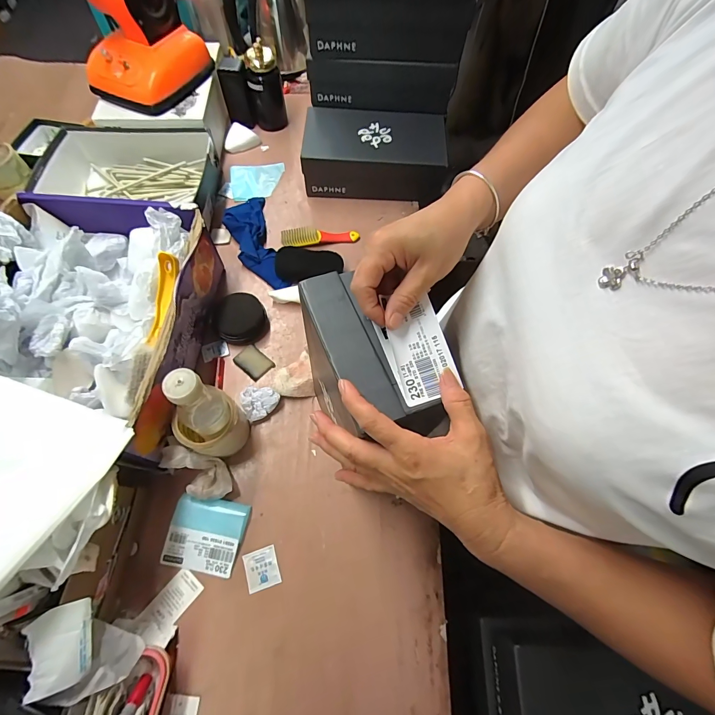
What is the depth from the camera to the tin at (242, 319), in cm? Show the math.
Edges: (215, 322), (269, 322)
Real span across the view ≈ 9.8 cm
Span in pixels = 269 − 215 = 54 px
Focal length ≈ 360 px
Distance from the camera = focal length × real span / span in pixels = 360 × 9.8 / 54 = 65.3 cm
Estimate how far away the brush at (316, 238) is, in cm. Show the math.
Edges: (281, 237), (360, 237)
Real span across the view ≈ 16.5 cm
Span in pixels = 360 − 281 = 79 px
Distance from the camera = focal length × real span / span in pixels = 360 × 16.5 / 79 = 75.2 cm
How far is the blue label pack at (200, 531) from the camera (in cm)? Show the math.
Edges: (221, 499), (203, 573)
Real span across the view ≈ 10.9 cm
Span in pixels = √((221 − 203)² + (573 − 499)²) = 76 px
Distance from the camera = focal length × real span / span in pixels = 360 × 10.9 / 76 = 51.6 cm
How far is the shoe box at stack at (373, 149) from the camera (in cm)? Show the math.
Edges: (300, 151), (447, 159)
Real span across the view ≈ 32.5 cm
Span in pixels = √((447 − 300)² + (159 − 151)²) = 147 px
Distance from the camera = focal length × real span / span in pixels = 360 × 32.5 / 147 = 79.6 cm
